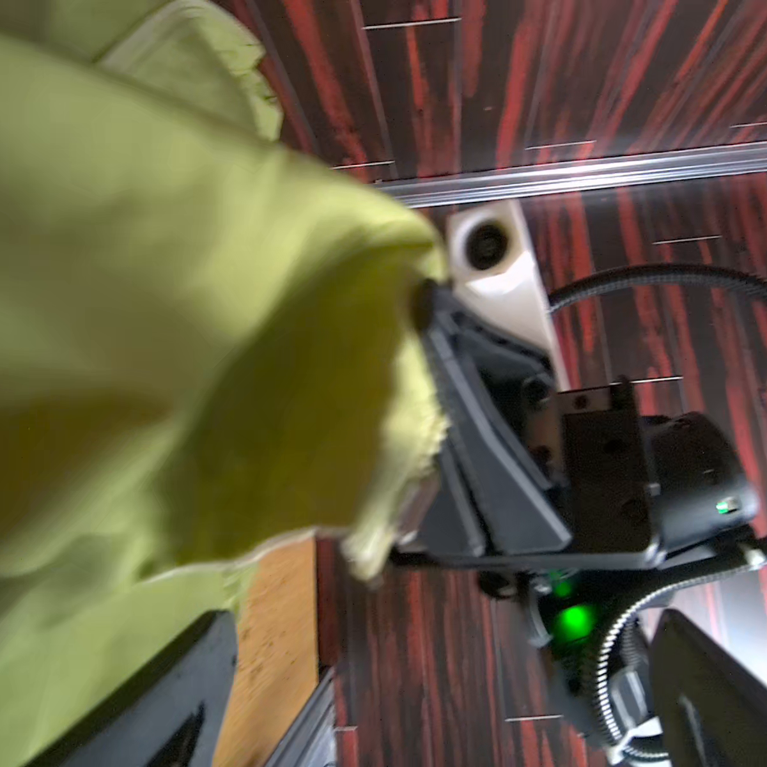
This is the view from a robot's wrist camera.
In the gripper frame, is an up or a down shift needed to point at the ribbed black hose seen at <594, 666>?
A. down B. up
A.
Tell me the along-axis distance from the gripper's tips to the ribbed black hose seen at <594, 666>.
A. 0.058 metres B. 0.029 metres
A.
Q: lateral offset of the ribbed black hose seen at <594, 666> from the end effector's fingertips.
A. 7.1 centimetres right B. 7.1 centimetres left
A.
